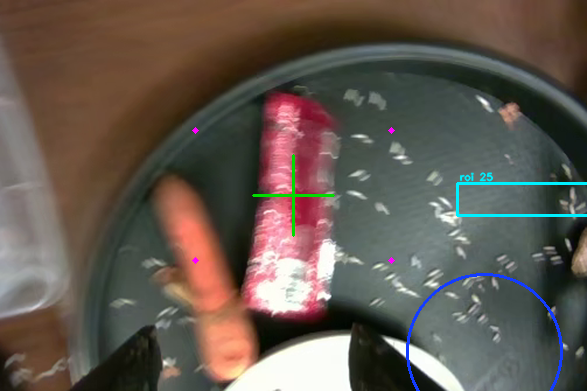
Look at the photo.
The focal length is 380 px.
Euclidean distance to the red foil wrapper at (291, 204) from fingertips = 12.2 cm.
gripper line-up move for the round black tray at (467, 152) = Right by 12.6 cm and up by 0.4 cm.
